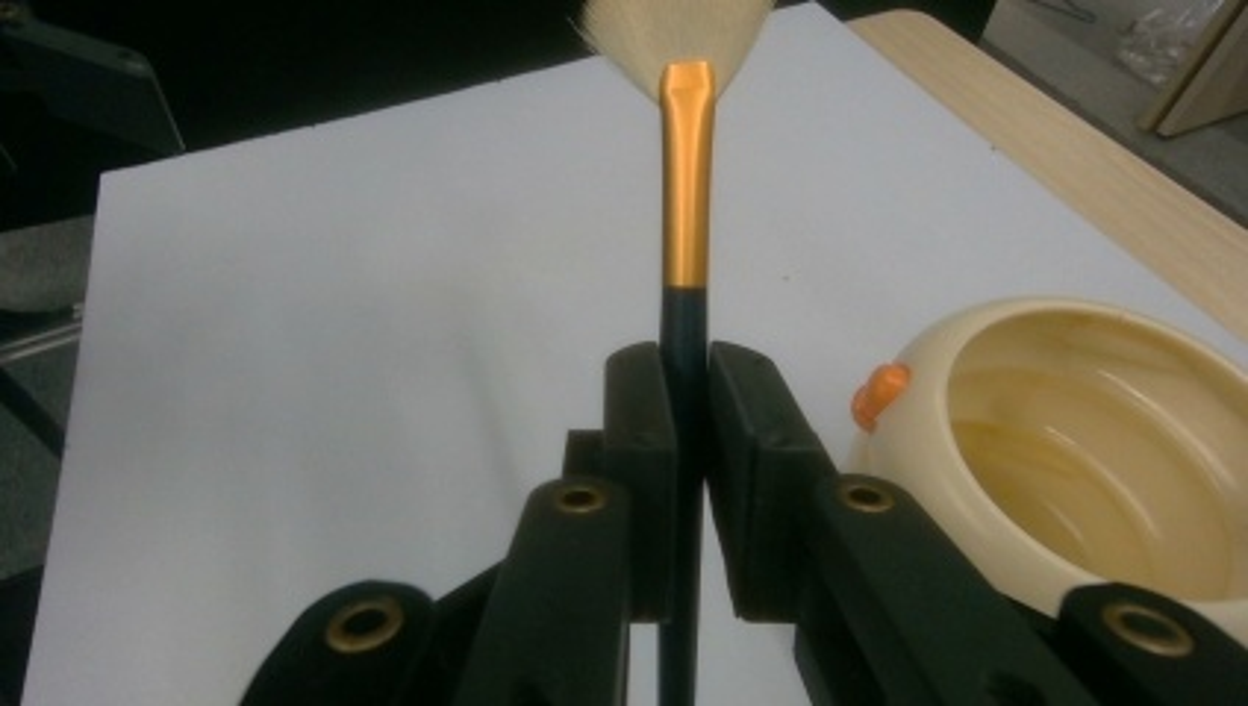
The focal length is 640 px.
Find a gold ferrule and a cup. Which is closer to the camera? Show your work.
Gold ferrule: pixel (687, 89), depth ≈ 8.5 cm
Cup: pixel (1052, 419), depth ≈ 20.8 cm
Depths: 8.5 < 20.8
Closer to the camera: gold ferrule
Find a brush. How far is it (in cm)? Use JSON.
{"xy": [678, 42], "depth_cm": 8.7}
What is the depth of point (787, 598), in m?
0.075
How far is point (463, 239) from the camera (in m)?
0.345
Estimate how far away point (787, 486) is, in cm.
7.1
